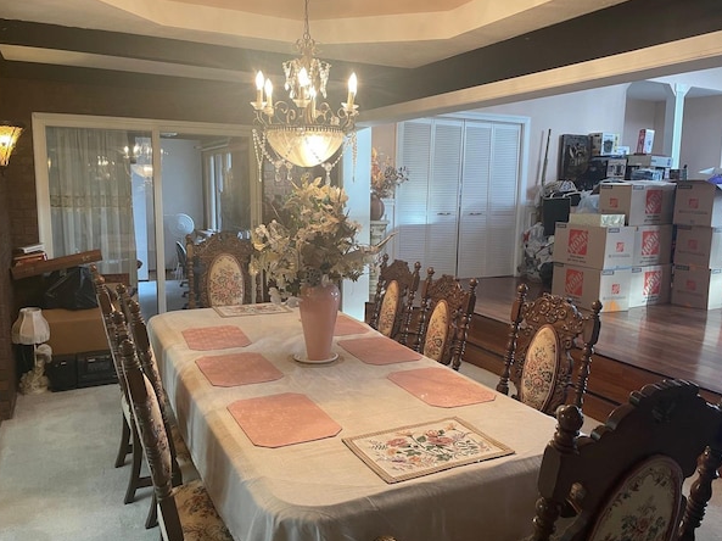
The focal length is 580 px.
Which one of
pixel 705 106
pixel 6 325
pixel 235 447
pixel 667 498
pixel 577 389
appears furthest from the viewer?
pixel 705 106

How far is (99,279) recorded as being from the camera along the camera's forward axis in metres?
2.50

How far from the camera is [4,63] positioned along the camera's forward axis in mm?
4486

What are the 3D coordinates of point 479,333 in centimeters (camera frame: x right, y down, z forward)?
(106, 57, 520)

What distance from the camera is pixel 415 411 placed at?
1.99 m

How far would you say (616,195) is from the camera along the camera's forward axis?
5.58 metres

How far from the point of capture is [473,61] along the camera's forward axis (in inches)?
151

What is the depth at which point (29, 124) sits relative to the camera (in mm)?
4707

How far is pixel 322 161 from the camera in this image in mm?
3096

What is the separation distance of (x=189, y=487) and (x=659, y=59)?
8.78ft

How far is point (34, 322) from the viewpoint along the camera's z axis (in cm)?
395

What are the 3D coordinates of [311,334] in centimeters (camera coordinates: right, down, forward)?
(-21, 27, 246)

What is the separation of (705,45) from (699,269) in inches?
146

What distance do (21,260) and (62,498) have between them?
2114 mm

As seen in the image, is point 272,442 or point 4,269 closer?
point 272,442

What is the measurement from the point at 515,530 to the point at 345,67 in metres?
3.56

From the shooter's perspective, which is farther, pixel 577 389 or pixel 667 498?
pixel 577 389

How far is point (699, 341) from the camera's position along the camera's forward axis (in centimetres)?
447

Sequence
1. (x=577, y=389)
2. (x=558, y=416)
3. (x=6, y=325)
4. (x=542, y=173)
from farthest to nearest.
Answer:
1. (x=542, y=173)
2. (x=6, y=325)
3. (x=577, y=389)
4. (x=558, y=416)

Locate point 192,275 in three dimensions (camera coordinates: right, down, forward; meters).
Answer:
(-1.12, 0.04, 3.84)

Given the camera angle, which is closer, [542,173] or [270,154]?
[270,154]

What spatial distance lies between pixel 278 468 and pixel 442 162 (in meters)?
5.95

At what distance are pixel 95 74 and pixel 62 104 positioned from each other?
1.23ft
